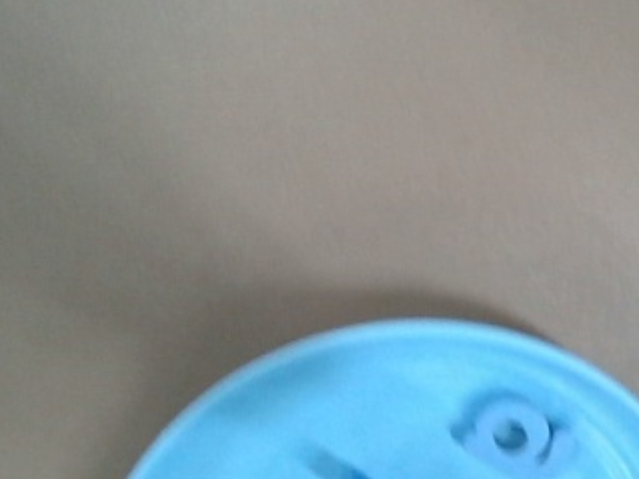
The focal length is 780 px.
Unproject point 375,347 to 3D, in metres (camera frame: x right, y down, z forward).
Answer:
(0.017, 0.032, 0.225)

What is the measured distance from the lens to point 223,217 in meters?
0.245

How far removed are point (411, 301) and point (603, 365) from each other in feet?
0.219

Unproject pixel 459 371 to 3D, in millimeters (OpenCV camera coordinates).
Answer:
(44, 41, 237)

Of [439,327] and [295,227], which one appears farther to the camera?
[295,227]

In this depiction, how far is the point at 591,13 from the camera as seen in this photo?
23.1 cm

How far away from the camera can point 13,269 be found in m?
0.251

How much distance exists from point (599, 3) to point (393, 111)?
0.071 m

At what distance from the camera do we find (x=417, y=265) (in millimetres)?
242

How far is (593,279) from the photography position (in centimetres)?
23.8

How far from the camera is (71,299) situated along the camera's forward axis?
251 mm

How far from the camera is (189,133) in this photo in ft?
0.797

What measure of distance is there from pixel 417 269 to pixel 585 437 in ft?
0.249

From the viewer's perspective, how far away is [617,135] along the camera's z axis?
23.3 centimetres

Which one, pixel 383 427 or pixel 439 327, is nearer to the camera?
pixel 439 327

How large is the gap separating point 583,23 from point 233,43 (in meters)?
0.106

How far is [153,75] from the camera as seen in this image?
9.53 inches

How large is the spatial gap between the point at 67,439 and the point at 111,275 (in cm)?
5.4

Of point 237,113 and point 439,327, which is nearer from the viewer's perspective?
point 439,327

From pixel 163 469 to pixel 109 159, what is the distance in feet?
0.305

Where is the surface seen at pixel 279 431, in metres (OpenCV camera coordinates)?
(-0.012, 0.060, 0.242)
